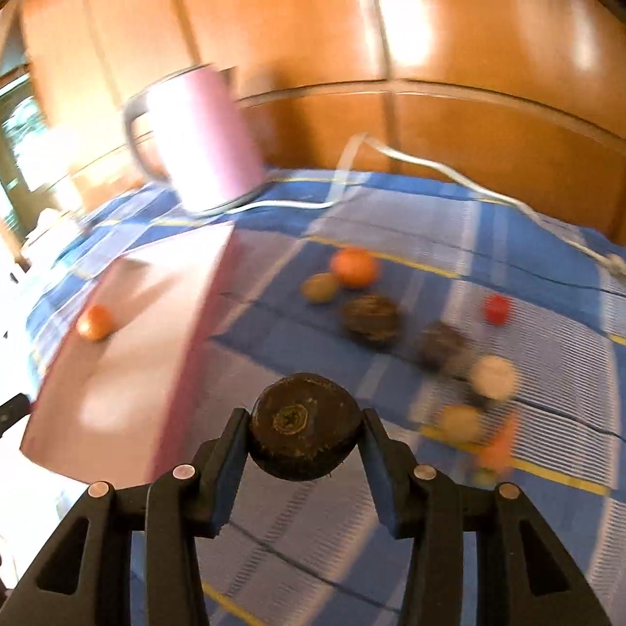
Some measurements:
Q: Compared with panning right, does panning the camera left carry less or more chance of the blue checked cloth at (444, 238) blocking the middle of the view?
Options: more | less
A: less
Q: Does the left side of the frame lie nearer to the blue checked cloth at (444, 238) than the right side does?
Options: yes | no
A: no
